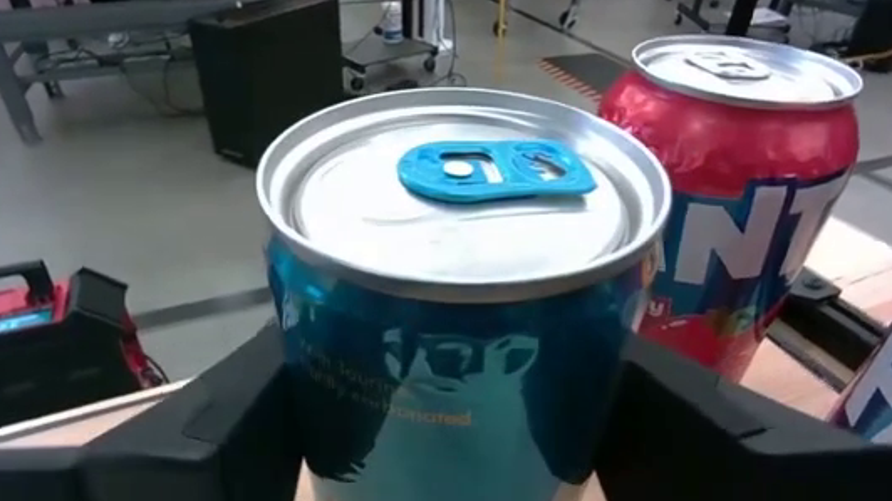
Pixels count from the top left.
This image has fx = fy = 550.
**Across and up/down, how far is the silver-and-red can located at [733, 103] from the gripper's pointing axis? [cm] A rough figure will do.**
Go 7 cm right and 4 cm up.

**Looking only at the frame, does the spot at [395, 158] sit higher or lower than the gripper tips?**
In the frame, the spot at [395, 158] appears higher than the gripper tips.

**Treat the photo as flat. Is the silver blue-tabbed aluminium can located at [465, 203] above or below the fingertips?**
In the photo, the silver blue-tabbed aluminium can located at [465, 203] is above the fingertips.

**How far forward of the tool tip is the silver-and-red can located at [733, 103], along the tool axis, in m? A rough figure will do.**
0.03 m.

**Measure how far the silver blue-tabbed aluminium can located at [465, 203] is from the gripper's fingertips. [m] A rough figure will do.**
roughly 0.05 m

